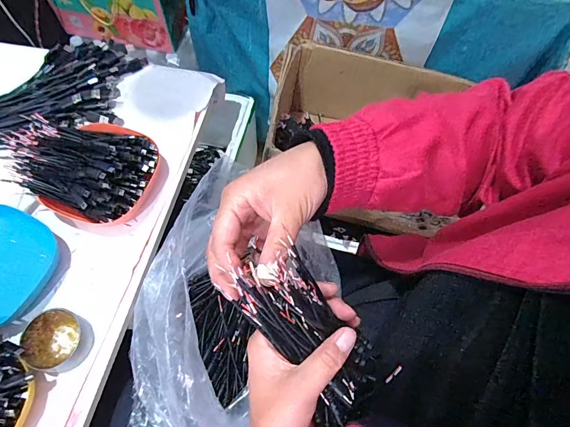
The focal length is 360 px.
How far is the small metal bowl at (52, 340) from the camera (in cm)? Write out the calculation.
Edges: (19, 340), (93, 340)
True span: about 7.9 cm
Span in pixels = 93 - 19 = 74 px
Distance = focal length * true span / span in pixels = 360 * 7.9 / 74 = 38.4 cm
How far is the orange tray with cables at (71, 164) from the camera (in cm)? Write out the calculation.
Edges: (3, 143), (157, 166)
True span: about 19.0 cm
Span in pixels = sqrt((157 - 3)^2 + (166 - 143)^2) = 156 px
Distance = focal length * true span / span in pixels = 360 * 19.0 / 156 = 43.8 cm
